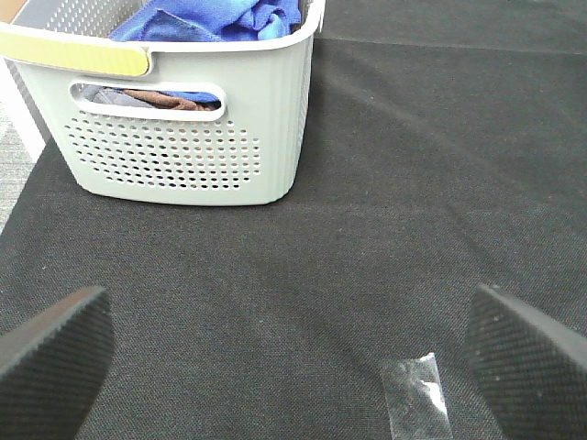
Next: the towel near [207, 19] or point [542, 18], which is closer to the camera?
The towel near [207, 19].
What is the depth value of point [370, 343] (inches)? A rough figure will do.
15 in.
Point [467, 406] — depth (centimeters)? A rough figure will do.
34 cm.
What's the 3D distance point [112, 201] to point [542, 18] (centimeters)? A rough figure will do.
72 cm.
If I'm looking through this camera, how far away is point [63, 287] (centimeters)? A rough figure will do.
40 cm.
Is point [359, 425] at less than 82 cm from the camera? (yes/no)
Yes.
